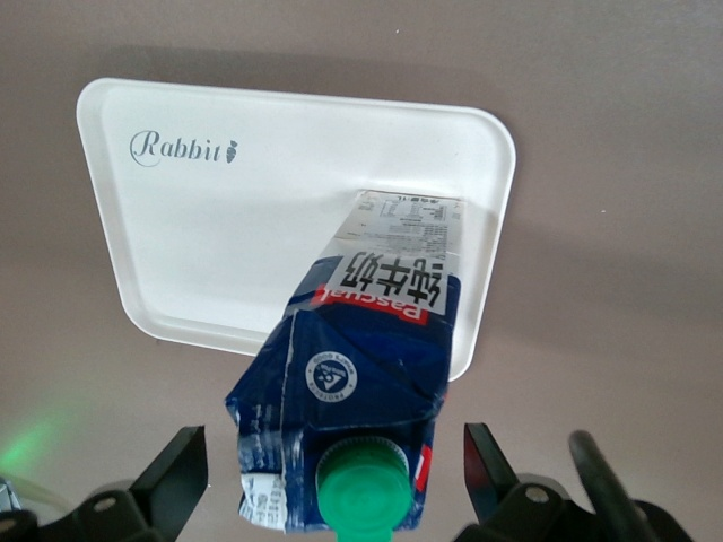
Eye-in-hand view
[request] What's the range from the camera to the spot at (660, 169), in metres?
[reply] about 0.271 metres
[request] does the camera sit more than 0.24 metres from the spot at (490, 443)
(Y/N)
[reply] N
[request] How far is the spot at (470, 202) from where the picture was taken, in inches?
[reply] about 11.6 inches
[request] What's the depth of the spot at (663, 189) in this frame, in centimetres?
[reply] about 27.6 centimetres
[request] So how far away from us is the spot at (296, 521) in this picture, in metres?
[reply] about 0.148 metres
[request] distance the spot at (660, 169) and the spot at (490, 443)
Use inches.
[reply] about 9.2 inches
